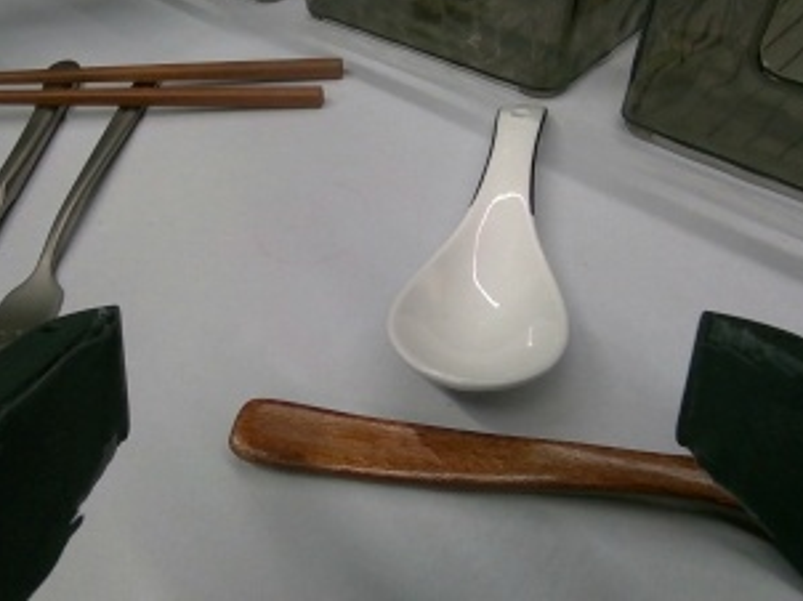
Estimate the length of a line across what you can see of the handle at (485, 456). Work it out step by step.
True size ≈ 1.2 cm
Opposite edges: (481, 489), (489, 433)
Size in pixels = sqrt((489 - 481)^2 + (489 - 433)^2) = 57 px
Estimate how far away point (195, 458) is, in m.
0.144
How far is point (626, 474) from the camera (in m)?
0.119
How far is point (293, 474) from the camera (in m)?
0.137
